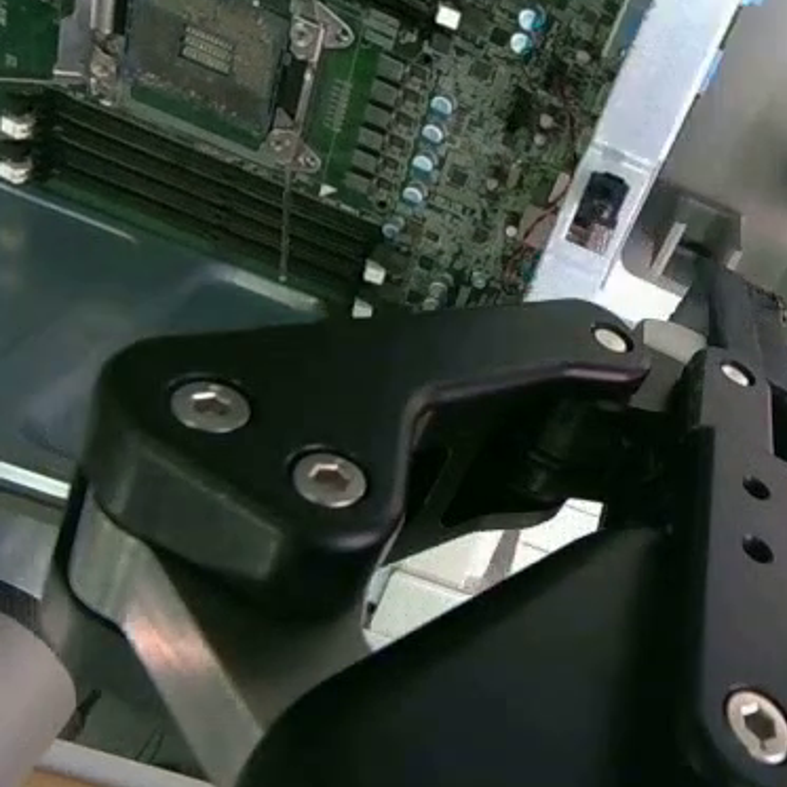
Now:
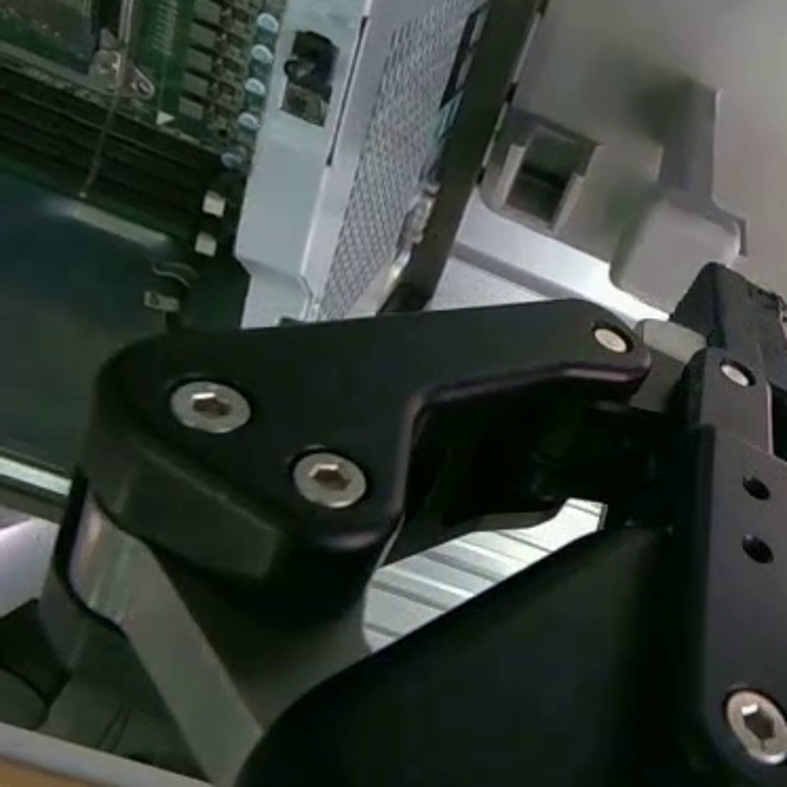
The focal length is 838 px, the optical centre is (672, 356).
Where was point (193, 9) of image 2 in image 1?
[369, 91]
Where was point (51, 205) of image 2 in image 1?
[211, 271]
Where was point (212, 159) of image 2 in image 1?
[372, 229]
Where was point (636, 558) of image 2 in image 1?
on the gripper
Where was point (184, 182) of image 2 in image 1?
[344, 251]
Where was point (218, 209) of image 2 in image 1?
[378, 278]
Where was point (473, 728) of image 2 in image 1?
on the gripper
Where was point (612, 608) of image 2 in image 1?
on the gripper
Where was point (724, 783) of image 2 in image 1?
on the gripper
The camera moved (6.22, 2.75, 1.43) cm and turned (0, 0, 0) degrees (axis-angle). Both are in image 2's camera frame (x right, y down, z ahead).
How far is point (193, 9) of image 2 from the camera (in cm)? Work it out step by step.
Same point in image 1: (369, 91)
Lens distortion: small
Without the rotation = (369, 91) rotated by (0, 0, 0) degrees = (369, 91)
Disparity in x = 369 - 193 = 176 px
Pixels from centre = 369 - 672 = -303 px
Depth = (focal length * move right - pixels from centre * move ahead) / disparity = (838 * 6.22 - (-303) * 1.43) / 176 = (5212.36 - (-433.29)) / 176 = 5645.65 / 176 = 32.1 cm
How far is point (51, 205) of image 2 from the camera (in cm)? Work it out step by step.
Same point in image 1: (211, 271)
Lens distortion: too large to triangulate
Depth ~ 35.5 cm
